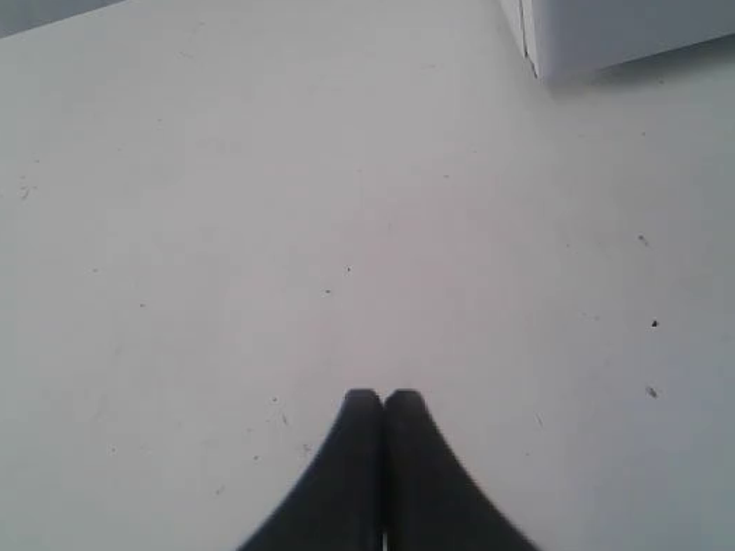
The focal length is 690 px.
Please report the distance between the lens and pixel <441, 58>.
487 mm.
Compute the depth of the desk at <208, 232> in camera coordinates.
416 mm.
Looking at this photo, what's the depth of pixel <65, 487>?
306 mm.
Check if pixel <226, 522> is closer to camera than pixel <101, 103>.
Yes.
Which of these two is further from the camera: pixel <115, 112>, pixel <164, 526>?
Pixel <115, 112>.
Depth reading at pixel <32, 34>?
686 mm.
